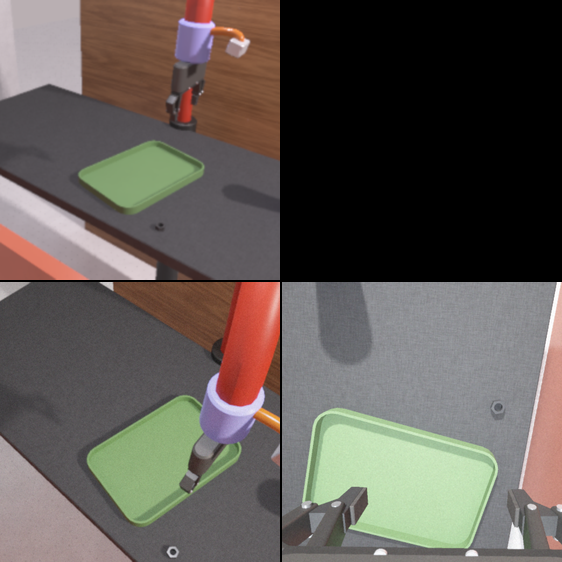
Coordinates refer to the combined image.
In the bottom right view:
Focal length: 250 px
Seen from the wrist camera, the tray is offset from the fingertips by 0.080 m left.
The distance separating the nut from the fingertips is 0.250 m.
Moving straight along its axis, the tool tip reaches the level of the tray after 0.246 m.
